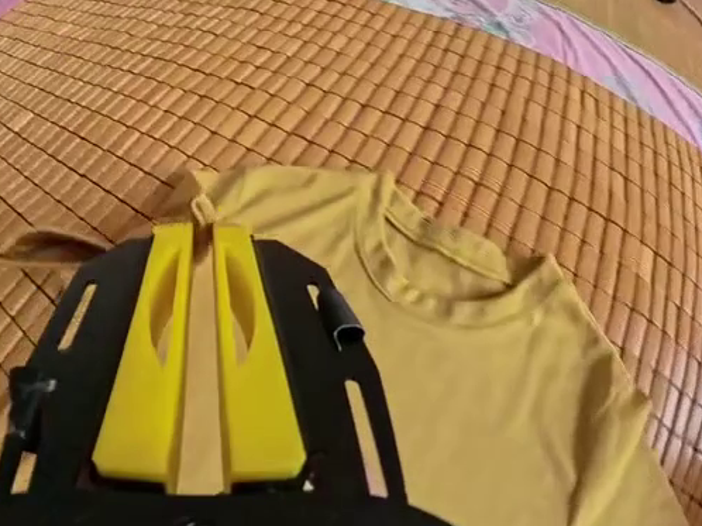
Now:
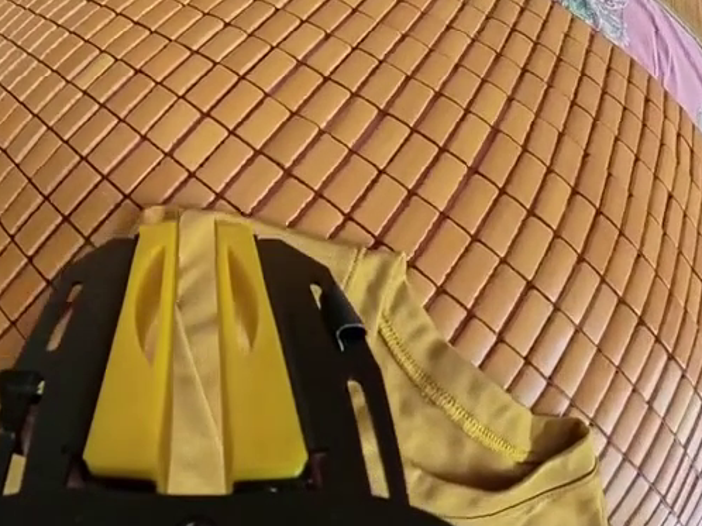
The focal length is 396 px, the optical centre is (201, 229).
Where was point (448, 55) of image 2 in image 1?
[403, 72]
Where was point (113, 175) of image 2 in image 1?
[195, 156]
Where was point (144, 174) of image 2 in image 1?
[217, 153]
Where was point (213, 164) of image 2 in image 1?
[263, 144]
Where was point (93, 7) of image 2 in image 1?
[158, 63]
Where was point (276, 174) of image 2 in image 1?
[304, 145]
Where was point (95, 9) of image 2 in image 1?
[159, 64]
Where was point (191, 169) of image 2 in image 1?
[248, 148]
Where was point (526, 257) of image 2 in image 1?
[474, 173]
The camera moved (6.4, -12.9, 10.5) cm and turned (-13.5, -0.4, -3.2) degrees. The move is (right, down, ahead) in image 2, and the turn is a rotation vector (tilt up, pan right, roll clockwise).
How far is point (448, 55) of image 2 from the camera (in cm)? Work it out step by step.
Match in image 1: (403, 72)
Lens distortion: too large to triangulate
Estimated depth ≈ 25.0 cm
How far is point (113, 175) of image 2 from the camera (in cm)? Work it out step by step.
Match in image 1: (195, 156)
Lens distortion: small
Without the rotation = (195, 156) rotated by (13.5, 0.4, 3.2) degrees = (205, 53)
Disparity in y = 53 − 175 = -122 px
Pixels from centre = 53 − 229 = -176 px
Depth = (focal length × move down − pixels from centre × move ahead) / disparity = (396 × (-12.9) − (-176) × 10.5) / (-122) = (-5108.4 − (-1848)) / (-122) = -3260.4 / (-122) = 26.7 cm
